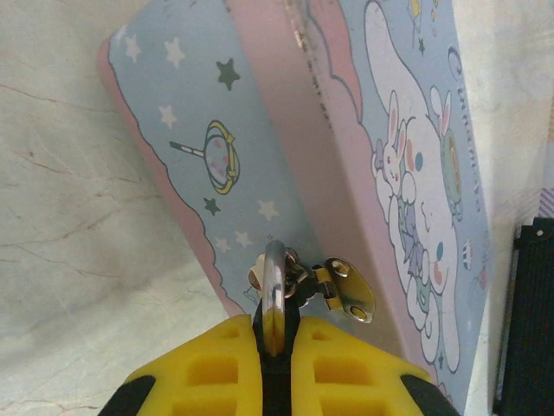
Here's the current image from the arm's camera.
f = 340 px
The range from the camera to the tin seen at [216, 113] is 94 mm.
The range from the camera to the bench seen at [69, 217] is 125 mm.
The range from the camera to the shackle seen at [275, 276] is 82 mm.
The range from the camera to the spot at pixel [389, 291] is 96 mm.
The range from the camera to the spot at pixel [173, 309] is 153 mm.
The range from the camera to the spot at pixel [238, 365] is 67 mm.
